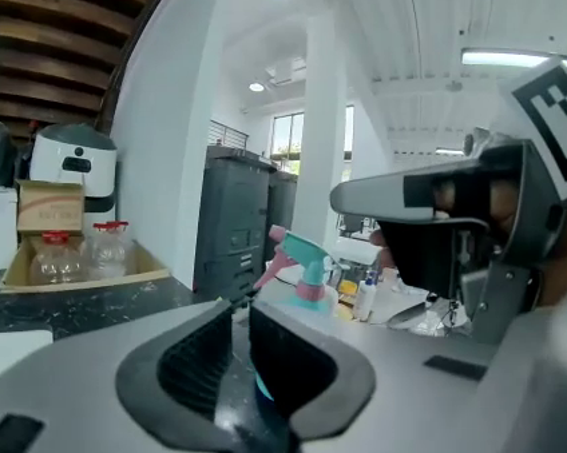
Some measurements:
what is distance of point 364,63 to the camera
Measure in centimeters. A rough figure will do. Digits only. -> 198
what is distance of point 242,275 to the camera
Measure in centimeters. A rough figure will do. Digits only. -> 119
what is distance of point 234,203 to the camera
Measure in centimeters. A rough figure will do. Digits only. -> 103
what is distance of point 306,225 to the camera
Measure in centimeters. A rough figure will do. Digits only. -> 135
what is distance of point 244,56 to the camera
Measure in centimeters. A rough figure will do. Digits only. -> 500
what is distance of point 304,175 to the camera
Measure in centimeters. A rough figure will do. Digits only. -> 134
